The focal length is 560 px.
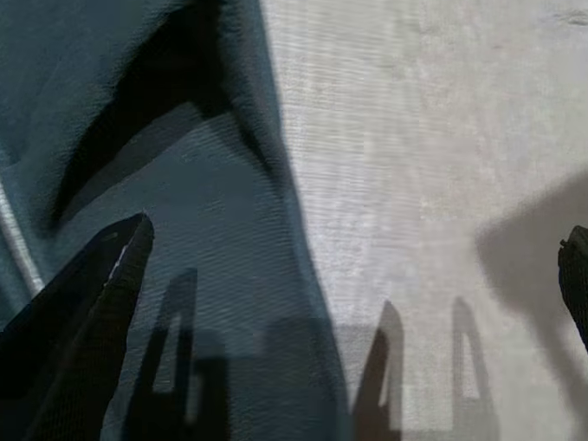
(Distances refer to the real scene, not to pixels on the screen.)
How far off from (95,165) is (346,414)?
0.120m

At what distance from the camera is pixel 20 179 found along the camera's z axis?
181 millimetres

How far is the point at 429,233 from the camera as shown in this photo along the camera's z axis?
22.6 cm

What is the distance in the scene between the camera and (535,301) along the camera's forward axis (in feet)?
0.756

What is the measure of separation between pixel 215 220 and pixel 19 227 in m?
0.062

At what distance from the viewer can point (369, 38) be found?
0.787 feet

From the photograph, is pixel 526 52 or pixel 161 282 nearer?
pixel 161 282

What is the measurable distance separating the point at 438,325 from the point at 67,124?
15.0cm

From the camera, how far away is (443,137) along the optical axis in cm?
23.8

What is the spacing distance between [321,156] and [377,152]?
2.4 cm

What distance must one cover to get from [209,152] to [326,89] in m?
0.061

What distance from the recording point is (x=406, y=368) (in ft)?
0.691

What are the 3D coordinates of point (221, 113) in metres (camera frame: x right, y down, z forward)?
(-0.025, -0.037, 0.199)

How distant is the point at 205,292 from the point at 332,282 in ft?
0.165

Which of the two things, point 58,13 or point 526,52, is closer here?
point 58,13

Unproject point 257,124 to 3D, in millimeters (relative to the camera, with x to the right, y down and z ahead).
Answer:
(-13, -34, 205)

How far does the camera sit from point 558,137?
25.2 centimetres

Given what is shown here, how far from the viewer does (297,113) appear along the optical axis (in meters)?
0.224

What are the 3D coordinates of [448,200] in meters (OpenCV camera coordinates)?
(0.064, -0.008, 0.231)

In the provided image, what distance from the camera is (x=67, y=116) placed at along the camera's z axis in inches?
6.62
